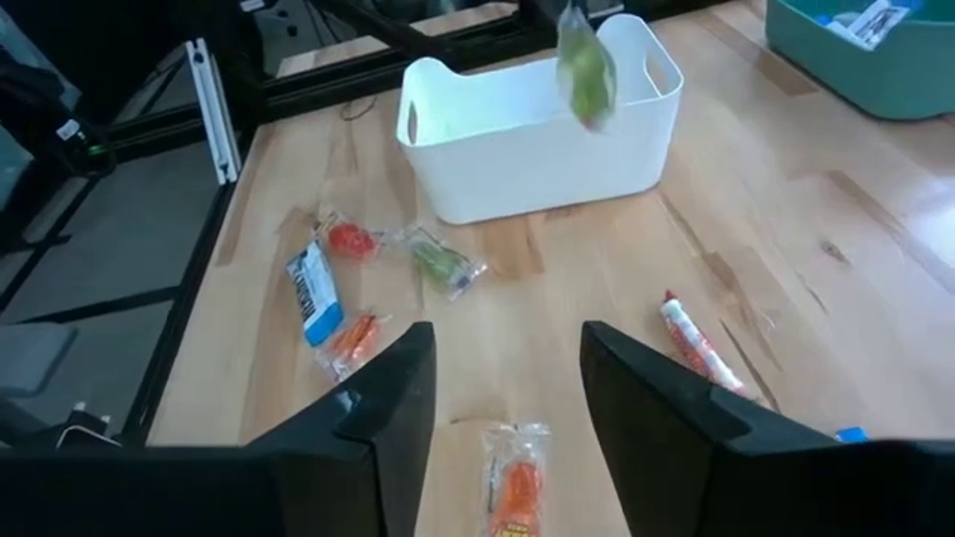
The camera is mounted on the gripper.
Left/right direction to push the white bin located at 505,157 to the teal bin located at 893,81: right.
Gripper direction (vertical, image) to get away from the teal bin located at 893,81: down.
